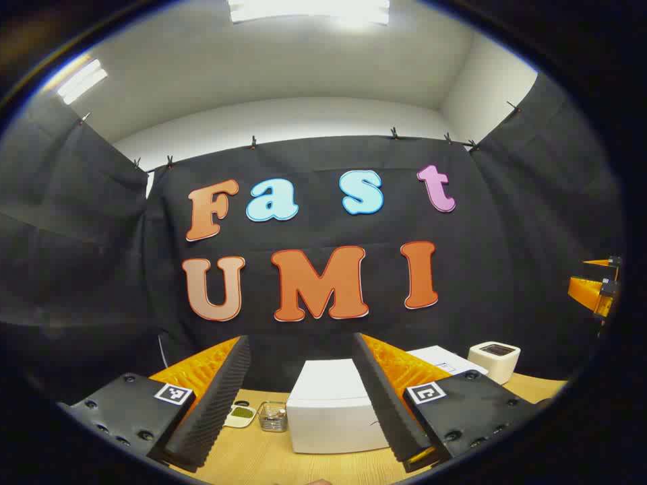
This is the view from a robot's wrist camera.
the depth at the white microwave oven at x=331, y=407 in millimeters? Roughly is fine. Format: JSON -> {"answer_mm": 280}
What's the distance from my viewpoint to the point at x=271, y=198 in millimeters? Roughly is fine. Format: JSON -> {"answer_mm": 886}
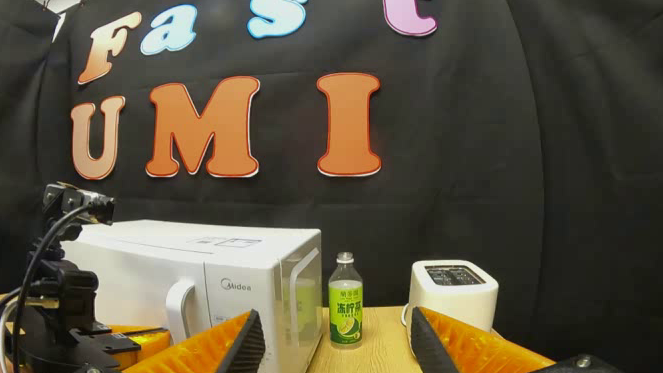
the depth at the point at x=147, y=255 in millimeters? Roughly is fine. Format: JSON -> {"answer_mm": 348}
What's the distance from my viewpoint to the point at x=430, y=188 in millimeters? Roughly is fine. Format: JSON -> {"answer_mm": 788}
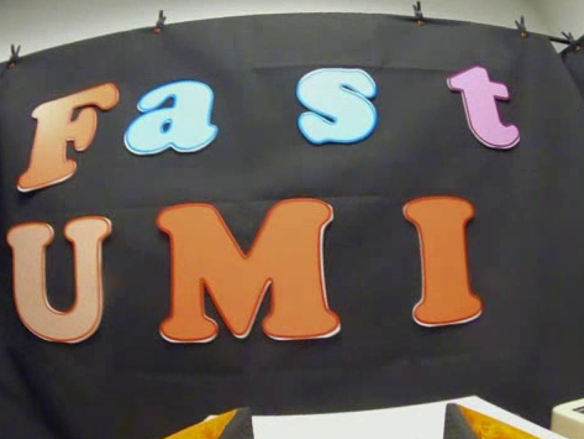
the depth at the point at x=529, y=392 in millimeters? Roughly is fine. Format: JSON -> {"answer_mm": 613}
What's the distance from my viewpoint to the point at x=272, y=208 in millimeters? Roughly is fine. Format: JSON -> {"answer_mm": 810}
